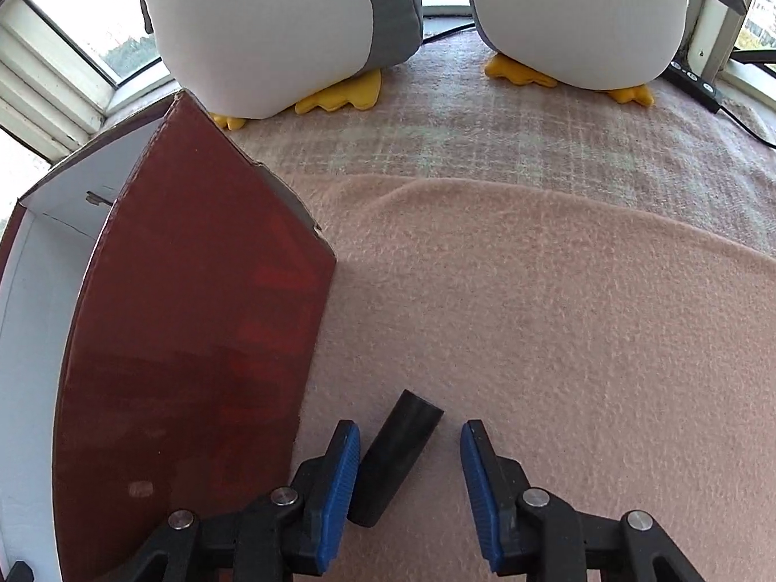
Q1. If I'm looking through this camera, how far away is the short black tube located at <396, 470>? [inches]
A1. 4.6 inches.

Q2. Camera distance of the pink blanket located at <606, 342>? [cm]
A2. 12.4 centimeters.

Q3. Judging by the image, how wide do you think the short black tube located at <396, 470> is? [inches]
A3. 0.7 inches.

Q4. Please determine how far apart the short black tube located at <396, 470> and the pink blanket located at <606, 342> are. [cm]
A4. 9.4 centimeters.

